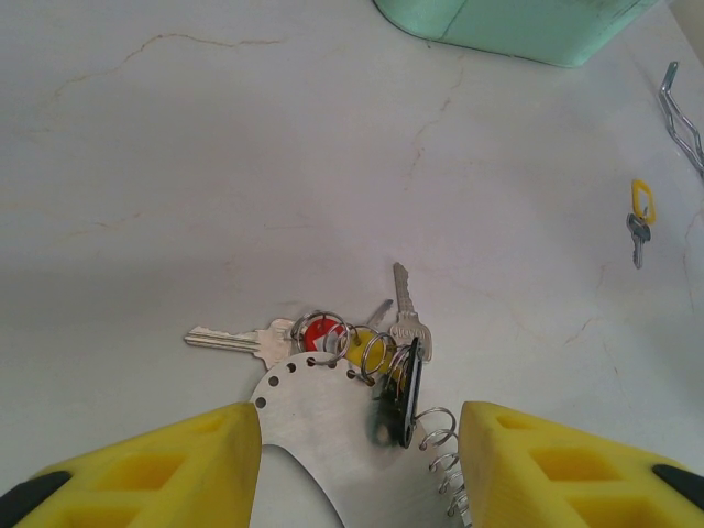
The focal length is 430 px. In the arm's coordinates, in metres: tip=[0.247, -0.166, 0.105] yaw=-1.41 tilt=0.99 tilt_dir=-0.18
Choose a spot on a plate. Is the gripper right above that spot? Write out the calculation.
Plate: at (319, 429)
Going straight down, the gripper lands at: (252, 448)
Offset right in the image ≈ 0.027 m
Offset up in the image ≈ 0.008 m
Image right, in the arm's axes = (cos(yaw), sin(yaw)) = (cos(-1.41), sin(-1.41)) = (0.160, -0.987)
Image up, in the arm's axes = (-sin(yaw), cos(yaw)) = (0.987, 0.160)
Move = offset right × image right + offset up × image up = 0.027 × (0.160, -0.987) + 0.008 × (0.987, 0.160) = (0.012, -0.025) m
Goal = tip + move = (0.247, -0.166) + (0.012, -0.025) = (0.259, -0.191) m
Distance to move = √(0.012² + (-0.025)²) = 0.028 m
Lined up (within 0.02 m)? 0.028 ≥ 0.02, so no
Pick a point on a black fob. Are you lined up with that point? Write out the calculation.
Black fob: at (413, 393)
Going straight down, the gripper lands at: (252, 448)
Offset right in the image ≈ 0.065 m
Offset up in the image ≈ 0.023 m
Image right, in the arm's axes = (cos(yaw), sin(yaw)) = (cos(-1.41), sin(-1.41)) = (0.160, -0.987)
Image up, in the arm's axes = (-sin(yaw), cos(yaw)) = (0.987, 0.160)
Move = offset right × image right + offset up × image up = 0.065 × (0.160, -0.987) + 0.023 × (0.987, 0.160) = (0.033, -0.060) m
Goal = tip + move = (0.247, -0.166) + (0.033, -0.060) = (0.280, -0.226) m
Distance to move = √(0.033² + (-0.060)²) = 0.068 m
Lined up (within 0.02 m)? 0.068 ≥ 0.02, so no
